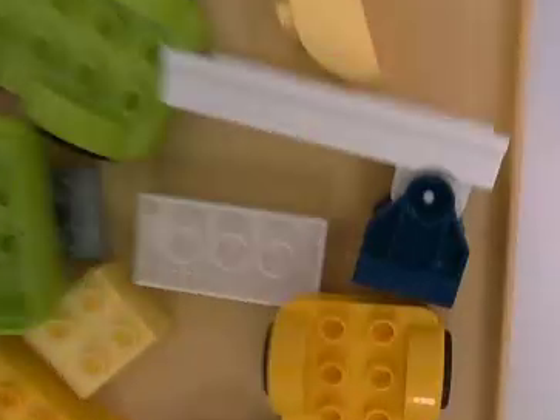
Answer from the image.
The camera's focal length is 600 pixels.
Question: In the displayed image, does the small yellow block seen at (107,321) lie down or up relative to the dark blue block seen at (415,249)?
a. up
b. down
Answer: b

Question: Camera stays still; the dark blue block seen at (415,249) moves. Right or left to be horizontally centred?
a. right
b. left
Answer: b

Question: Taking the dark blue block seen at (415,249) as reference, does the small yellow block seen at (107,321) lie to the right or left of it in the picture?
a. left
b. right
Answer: a

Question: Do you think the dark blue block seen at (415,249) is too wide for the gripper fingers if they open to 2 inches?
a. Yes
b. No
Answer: b

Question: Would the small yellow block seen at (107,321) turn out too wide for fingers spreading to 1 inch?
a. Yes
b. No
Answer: a

